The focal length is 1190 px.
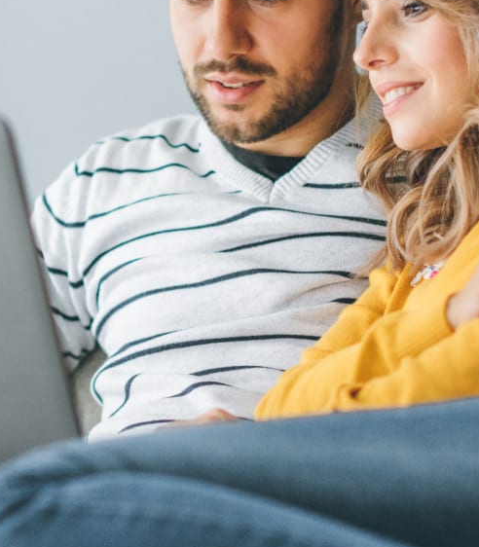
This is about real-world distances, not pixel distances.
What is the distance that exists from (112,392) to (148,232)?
0.21 meters

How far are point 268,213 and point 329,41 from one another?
9.8 inches

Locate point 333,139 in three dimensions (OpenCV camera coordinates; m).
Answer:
(0.12, -0.17, 1.49)

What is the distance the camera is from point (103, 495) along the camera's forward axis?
0.78 metres

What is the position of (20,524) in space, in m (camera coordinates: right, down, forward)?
(-0.14, 0.16, 0.77)

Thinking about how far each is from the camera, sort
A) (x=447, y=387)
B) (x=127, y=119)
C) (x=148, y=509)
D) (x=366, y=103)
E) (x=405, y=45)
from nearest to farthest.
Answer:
(x=148, y=509) → (x=447, y=387) → (x=405, y=45) → (x=366, y=103) → (x=127, y=119)

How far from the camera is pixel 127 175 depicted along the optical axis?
1552 mm

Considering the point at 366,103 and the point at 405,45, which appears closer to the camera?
the point at 405,45

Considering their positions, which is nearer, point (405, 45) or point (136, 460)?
point (136, 460)

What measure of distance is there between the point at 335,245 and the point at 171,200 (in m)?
0.22

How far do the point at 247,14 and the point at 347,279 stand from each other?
0.36m

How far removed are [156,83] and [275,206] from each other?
488 mm

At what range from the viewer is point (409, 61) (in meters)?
1.28

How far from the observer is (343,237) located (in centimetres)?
142

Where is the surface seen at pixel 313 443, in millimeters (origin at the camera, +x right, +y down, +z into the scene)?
(54, 123, 865)

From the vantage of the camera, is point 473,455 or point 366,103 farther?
point 366,103

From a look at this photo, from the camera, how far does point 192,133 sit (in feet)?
5.25

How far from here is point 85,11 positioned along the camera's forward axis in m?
1.88

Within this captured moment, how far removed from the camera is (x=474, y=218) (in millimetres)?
1207

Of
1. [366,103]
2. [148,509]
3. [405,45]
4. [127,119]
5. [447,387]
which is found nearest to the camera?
[148,509]

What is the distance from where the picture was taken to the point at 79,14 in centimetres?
188

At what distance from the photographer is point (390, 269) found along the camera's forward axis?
1.32 m

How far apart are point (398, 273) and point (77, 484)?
589 mm
